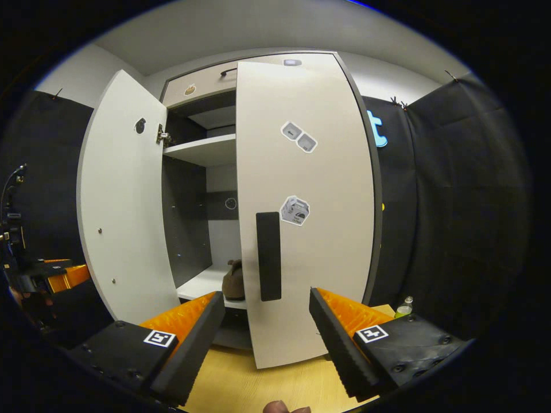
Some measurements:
Input: How far is the white shelf near (197, 150) from where the picture was taken?
(A) 42.7 cm (B) 90.8 cm (C) 20.1 cm
Output: (A)
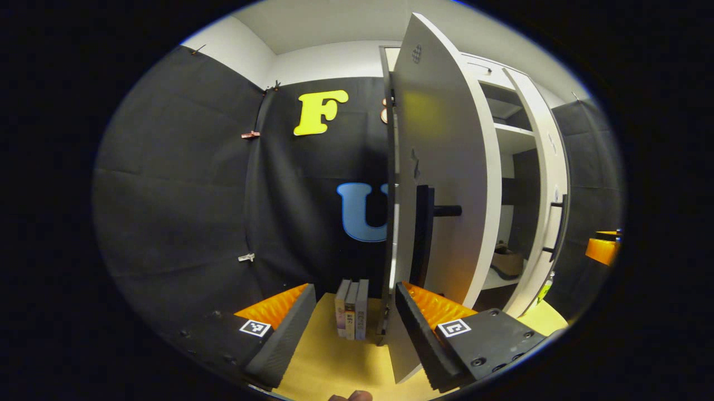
Input: How far is pixel (215, 181) from where the picture was taken?
(A) 58.9 cm (B) 116.6 cm (C) 29.7 cm (D) 15.0 cm
Output: (A)
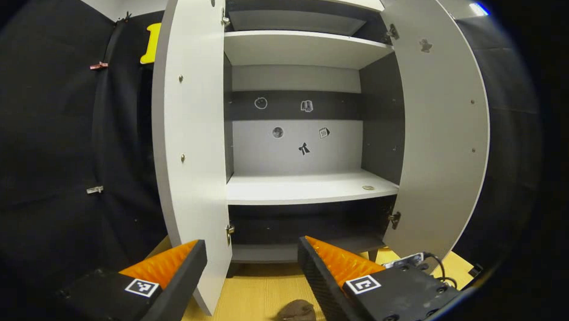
Input: How far is pixel (309, 122) from where the picture was taken?
(A) 112.0 cm (B) 69.6 cm
Output: (B)
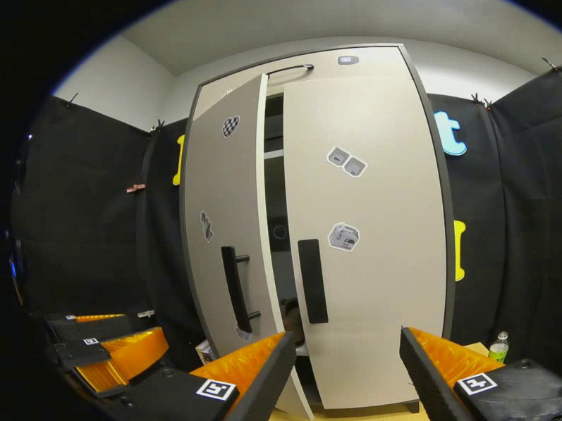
Input: How far is the tall beige shoe cabinet near (374, 65) from where the picture was taken?
(A) 35.7 cm (B) 18.3 cm (C) 9.4 cm
Output: (A)
